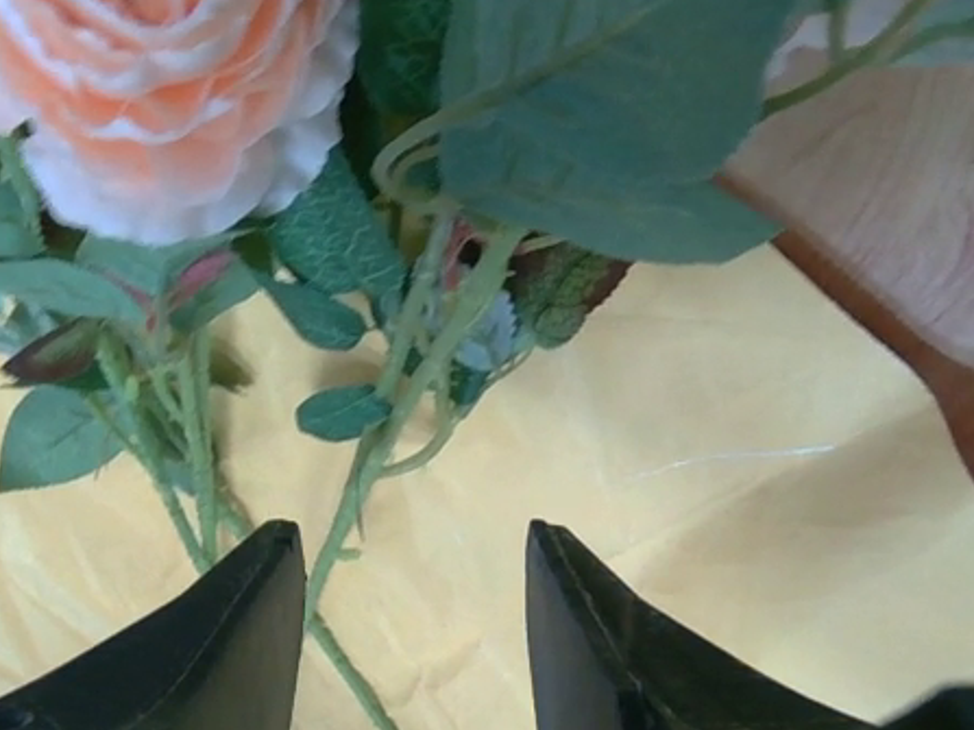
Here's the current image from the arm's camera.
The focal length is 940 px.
Suppose a cable pulls the bouquet at pixel <382, 110> and the stem at pixel <375, 713> toward the lens at the same speed. Does the bouquet at pixel <382, 110> arrive first?
A) no
B) yes
B
If each object's y is its pixel distance from the top edge of the image, which is nearer zero, the stem at pixel <375, 713> or the bouquet at pixel <382, 110>?
A) the stem
B) the bouquet
B
